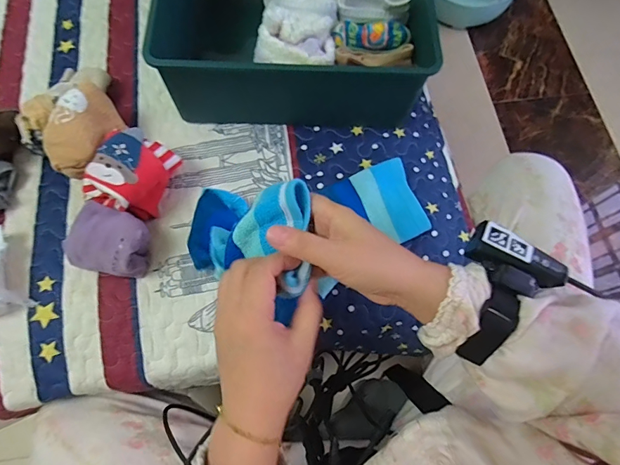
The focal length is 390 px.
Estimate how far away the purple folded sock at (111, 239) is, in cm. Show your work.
Edges: (65, 238), (149, 266)
True span ~ 9.2 cm
Span in the image = sqrt((149 - 65)**2 + (266 - 238)**2) = 89 px
Depth = focal length * true span / span in the image = 390 * 9.2 / 89 = 40.3 cm
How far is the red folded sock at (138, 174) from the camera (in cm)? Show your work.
Edges: (136, 127), (100, 204)
True span ~ 9.3 cm
Span in the image = sqrt((136 - 100)**2 + (204 - 127)**2) = 85 px
Depth = focal length * true span / span in the image = 390 * 9.3 / 85 = 42.7 cm
